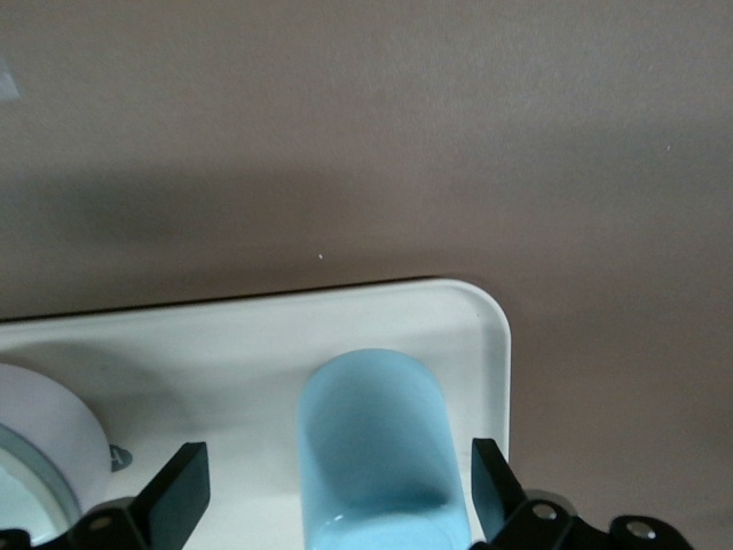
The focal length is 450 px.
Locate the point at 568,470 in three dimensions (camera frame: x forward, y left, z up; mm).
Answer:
(253, -114, -109)

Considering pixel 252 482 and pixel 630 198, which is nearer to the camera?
pixel 630 198

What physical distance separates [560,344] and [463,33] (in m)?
0.155

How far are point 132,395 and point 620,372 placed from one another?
24.9cm

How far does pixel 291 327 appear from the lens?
209 mm

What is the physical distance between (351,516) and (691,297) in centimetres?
20.6

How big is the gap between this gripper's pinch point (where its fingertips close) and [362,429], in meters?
0.010

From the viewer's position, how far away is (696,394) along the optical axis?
0.246 meters

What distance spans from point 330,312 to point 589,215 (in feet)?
0.429

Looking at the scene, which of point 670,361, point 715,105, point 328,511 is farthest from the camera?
point 670,361

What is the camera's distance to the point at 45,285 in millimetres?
194

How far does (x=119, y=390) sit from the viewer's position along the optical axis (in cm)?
20.9

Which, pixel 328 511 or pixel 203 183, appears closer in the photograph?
pixel 328 511

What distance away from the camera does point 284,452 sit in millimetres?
229

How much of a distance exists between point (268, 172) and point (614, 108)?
0.510 ft

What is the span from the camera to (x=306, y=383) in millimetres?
219

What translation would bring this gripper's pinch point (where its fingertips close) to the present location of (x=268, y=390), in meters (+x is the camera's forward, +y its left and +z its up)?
(0.053, 0.039, 0.008)

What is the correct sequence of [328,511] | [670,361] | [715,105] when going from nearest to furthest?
[328,511] < [715,105] < [670,361]

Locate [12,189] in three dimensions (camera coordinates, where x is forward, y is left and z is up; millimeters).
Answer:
(182, 148, 37)

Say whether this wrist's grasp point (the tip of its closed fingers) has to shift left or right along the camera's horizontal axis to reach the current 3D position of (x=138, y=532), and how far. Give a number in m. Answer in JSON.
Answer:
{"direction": "left", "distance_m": 0.043}

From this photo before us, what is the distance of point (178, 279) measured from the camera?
199 mm

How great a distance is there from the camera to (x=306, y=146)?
0.188m

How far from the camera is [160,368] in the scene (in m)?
0.208

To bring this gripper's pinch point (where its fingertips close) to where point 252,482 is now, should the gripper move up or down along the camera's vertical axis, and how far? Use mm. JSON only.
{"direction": "down", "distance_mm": 44}

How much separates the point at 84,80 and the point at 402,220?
0.140m

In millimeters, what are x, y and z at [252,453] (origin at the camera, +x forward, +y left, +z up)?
(227, 60, -89)

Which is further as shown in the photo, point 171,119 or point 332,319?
point 332,319
